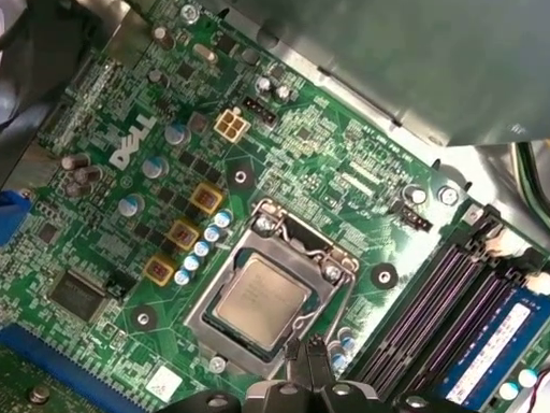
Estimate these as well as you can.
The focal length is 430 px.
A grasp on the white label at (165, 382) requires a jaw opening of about 1.2 cm.
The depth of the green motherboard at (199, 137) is 18.1 cm.
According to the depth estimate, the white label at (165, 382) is 18.8 cm from the camera.
